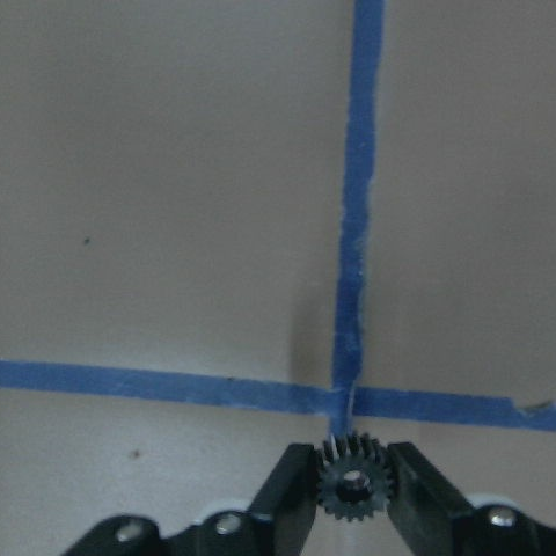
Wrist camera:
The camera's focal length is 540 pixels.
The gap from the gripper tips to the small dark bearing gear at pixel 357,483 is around 0.019 m.
